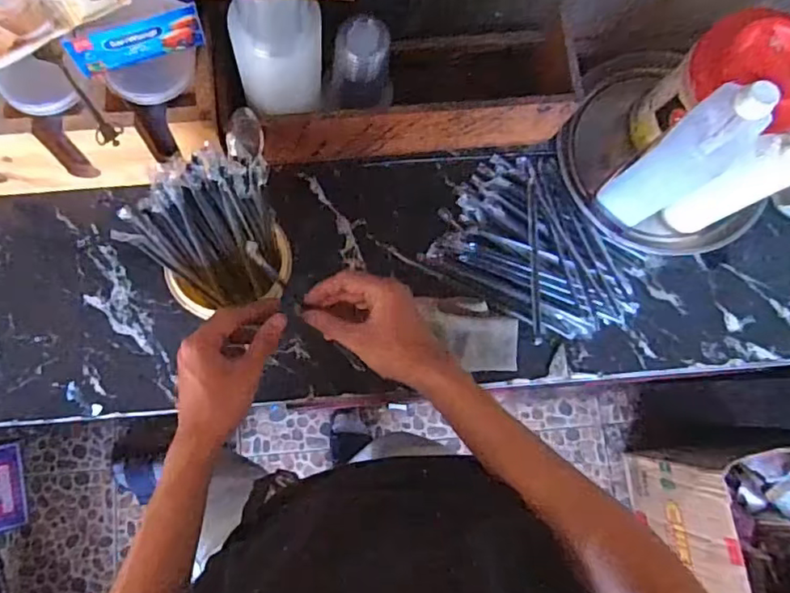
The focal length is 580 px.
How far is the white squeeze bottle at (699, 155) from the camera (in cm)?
65.0
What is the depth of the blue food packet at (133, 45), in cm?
57.6
